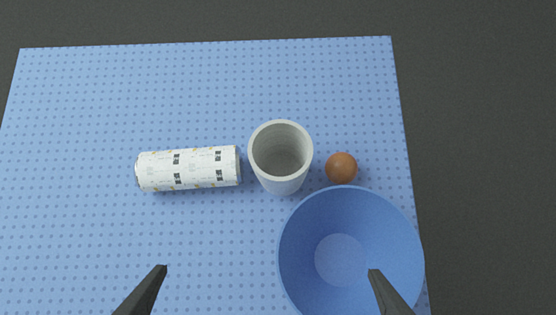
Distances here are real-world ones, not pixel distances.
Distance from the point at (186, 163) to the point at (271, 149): 11 cm
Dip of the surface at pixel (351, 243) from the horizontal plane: 0 deg
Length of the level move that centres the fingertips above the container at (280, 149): 13 cm
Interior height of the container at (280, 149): 10 cm
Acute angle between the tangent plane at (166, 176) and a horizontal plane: 34 deg
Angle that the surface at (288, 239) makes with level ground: 62 deg
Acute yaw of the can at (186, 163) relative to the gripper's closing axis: 5 deg
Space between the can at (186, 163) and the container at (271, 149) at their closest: 2 cm
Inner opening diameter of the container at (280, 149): 6 cm
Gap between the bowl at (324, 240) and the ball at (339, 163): 3 cm
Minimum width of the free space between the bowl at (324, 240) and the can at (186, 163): 9 cm
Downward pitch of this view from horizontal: 72 deg
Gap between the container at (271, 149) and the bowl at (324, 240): 2 cm
